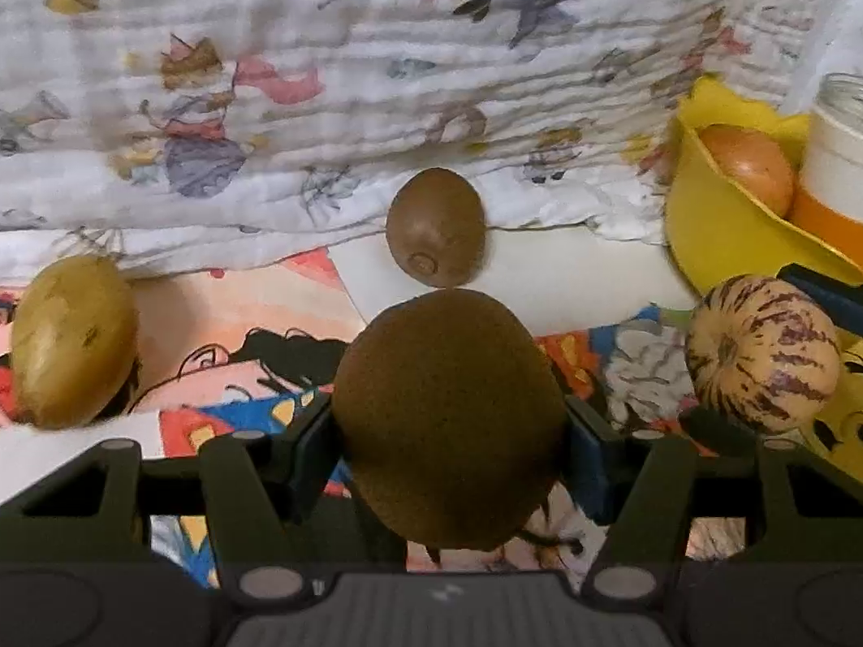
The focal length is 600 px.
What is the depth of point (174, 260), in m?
0.27
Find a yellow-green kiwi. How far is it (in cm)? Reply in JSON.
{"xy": [449, 403], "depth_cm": 12.8}
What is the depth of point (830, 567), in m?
0.06
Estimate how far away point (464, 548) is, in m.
0.13
